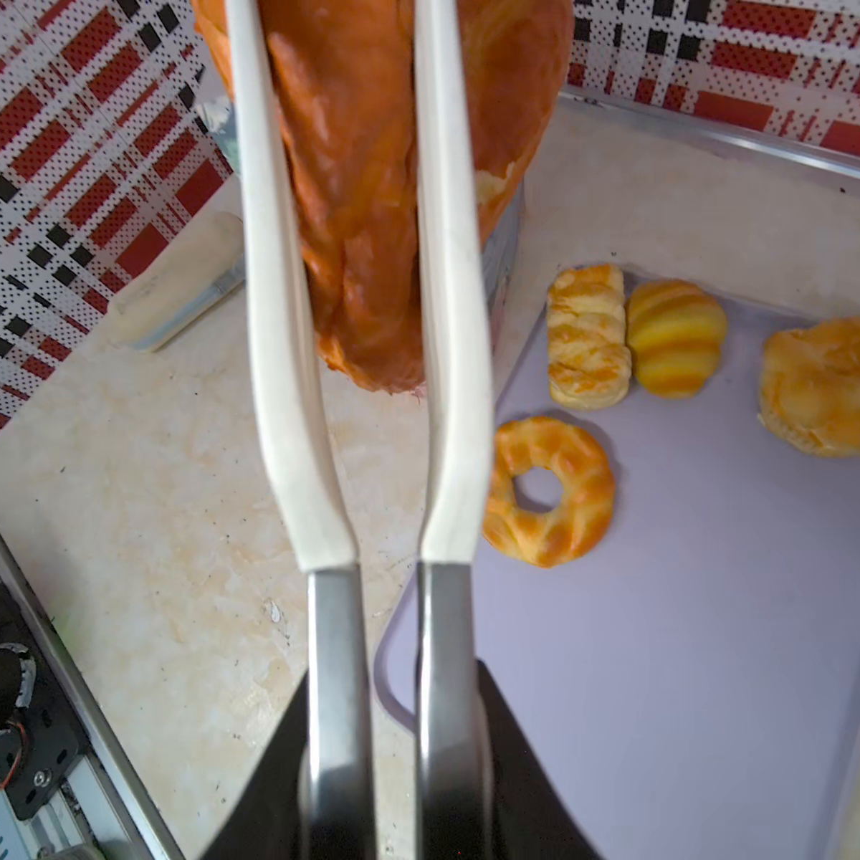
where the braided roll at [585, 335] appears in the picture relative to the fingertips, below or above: above
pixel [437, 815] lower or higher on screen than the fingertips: lower
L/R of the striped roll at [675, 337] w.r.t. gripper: right
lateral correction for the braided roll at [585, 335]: right
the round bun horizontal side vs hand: right
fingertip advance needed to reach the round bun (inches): 8.3
